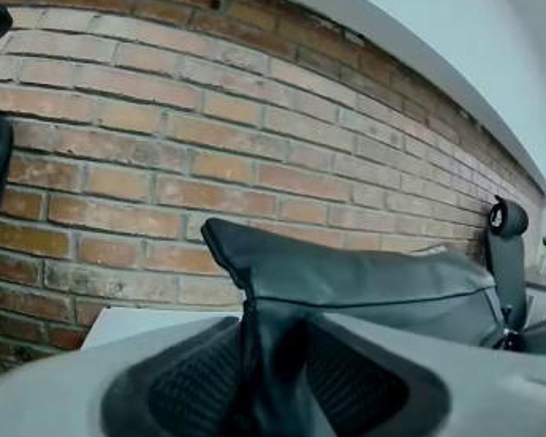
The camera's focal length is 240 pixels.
Operator: The spot at pixel (174, 60) is how far from the camera?
Robot: About 37.0 cm.
Operator: From where this photo was taken, how far away is the spot at pixel (385, 26)?
Robot: About 42.5 cm.
Operator: The spot at pixel (174, 60) to the spot at pixel (65, 224), how far?
Robot: About 34.7 cm.
Operator: the depth at the spot at pixel (124, 119)?
Robot: About 35.1 cm.
Operator: Depth of the spot at pixel (306, 67) from the viewer?
Robot: About 47.3 cm.
